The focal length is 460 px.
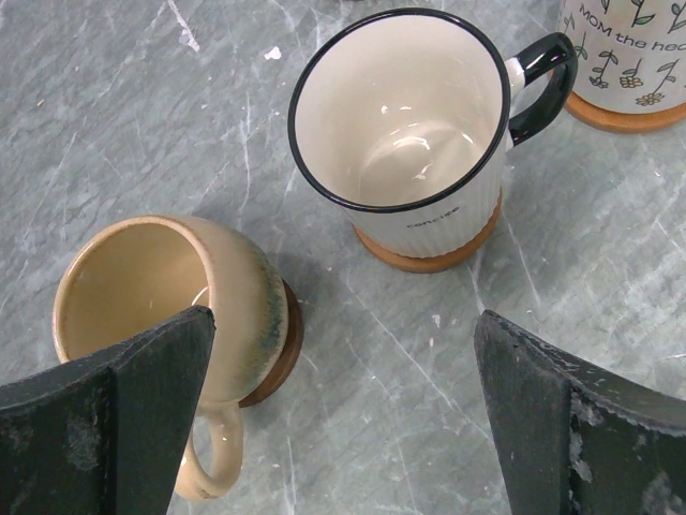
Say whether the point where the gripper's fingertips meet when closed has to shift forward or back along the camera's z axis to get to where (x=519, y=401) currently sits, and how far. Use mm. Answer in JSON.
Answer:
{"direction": "back", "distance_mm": 44}

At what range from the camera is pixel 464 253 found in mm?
255

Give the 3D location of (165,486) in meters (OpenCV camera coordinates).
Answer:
(-0.044, 0.057, 0.115)

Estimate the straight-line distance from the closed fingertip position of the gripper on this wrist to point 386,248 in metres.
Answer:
0.101

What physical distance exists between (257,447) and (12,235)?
264 mm

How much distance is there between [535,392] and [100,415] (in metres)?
0.086

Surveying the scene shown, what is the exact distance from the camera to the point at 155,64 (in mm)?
367

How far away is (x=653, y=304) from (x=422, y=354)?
0.122 metres

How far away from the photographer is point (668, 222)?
237mm

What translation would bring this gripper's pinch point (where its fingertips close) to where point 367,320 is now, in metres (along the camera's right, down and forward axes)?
(0.015, 0.019, 0.123)

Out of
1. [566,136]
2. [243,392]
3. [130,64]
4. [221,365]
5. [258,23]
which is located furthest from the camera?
[130,64]

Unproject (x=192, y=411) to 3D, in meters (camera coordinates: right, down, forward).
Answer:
(-0.043, 0.044, 0.133)

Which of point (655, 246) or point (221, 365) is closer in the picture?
point (221, 365)

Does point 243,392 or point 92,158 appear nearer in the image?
point 243,392

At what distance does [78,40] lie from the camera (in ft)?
1.308

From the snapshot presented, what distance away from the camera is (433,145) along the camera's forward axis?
0.236m

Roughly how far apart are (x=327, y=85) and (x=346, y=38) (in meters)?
0.021

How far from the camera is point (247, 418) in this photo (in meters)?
0.280

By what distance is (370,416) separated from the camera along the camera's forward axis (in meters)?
0.259

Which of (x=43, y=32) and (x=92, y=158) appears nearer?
(x=92, y=158)

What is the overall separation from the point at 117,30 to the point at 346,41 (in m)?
0.285

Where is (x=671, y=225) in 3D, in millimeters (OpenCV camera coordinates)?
(174, -17, 236)

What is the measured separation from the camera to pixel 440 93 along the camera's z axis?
216 mm

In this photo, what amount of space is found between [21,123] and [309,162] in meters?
0.331

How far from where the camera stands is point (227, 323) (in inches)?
7.92

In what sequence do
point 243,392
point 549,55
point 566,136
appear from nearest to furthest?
point 549,55, point 243,392, point 566,136

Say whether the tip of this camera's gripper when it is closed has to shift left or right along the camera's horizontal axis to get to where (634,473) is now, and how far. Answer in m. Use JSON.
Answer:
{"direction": "right", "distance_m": 0.040}
